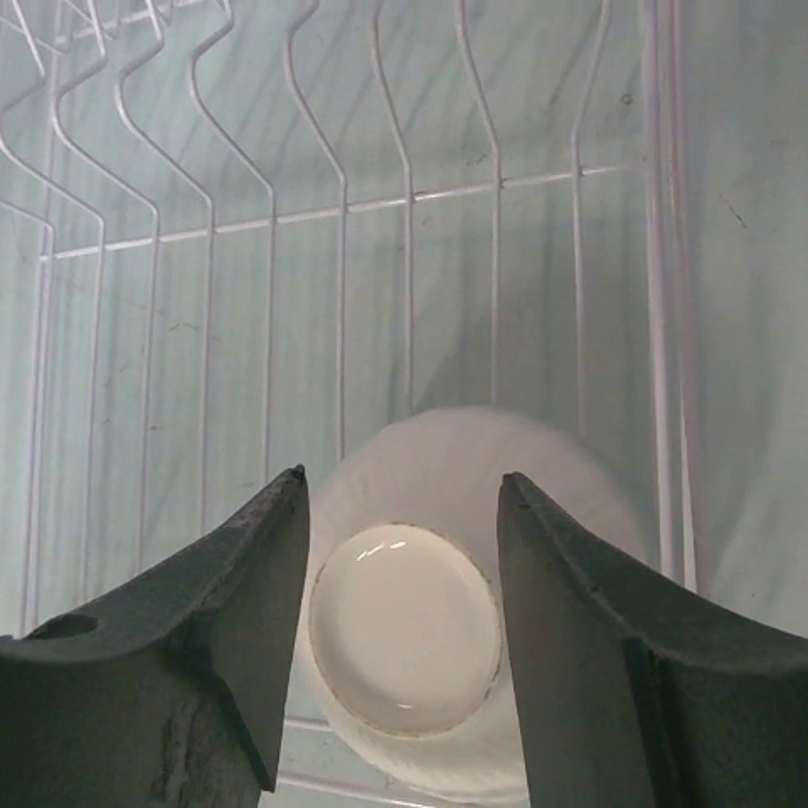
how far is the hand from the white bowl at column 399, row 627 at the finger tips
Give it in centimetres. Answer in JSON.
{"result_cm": 5.0}
